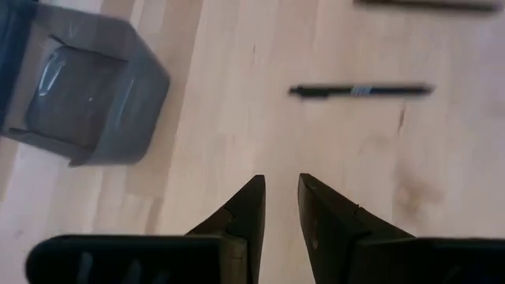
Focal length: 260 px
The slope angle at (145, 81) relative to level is 84 degrees.
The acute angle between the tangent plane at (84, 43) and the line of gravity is 14 degrees.
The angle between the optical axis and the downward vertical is 13 degrees.
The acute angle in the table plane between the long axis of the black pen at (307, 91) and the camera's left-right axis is 2 degrees.
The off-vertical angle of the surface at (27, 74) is 82 degrees.
